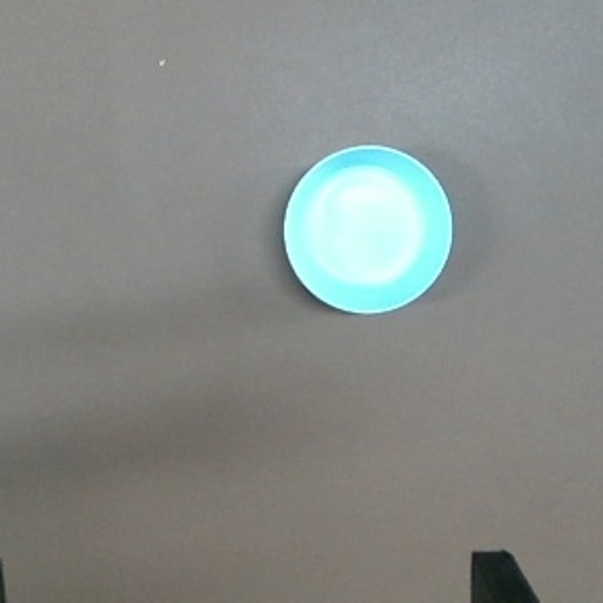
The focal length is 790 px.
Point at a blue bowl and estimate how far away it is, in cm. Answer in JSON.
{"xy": [370, 225], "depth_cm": 59.0}
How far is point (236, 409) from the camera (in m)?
0.62
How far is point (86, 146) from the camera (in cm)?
60.0
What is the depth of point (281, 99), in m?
0.59
